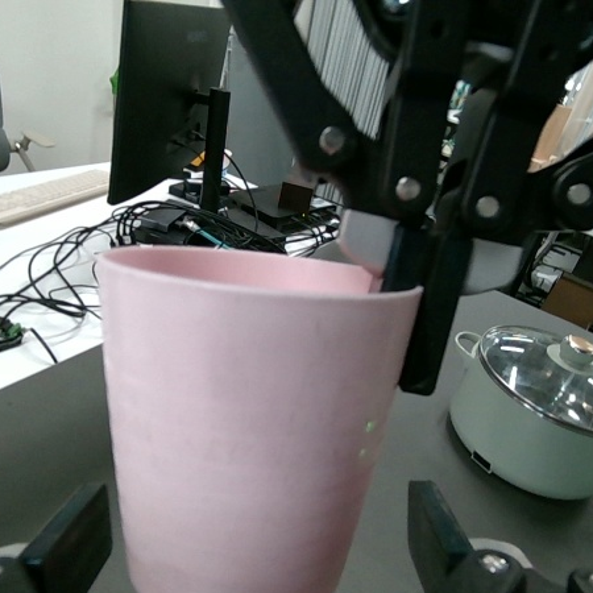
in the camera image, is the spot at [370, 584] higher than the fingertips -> no
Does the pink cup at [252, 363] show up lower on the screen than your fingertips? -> no
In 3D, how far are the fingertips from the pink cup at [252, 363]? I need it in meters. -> 0.079
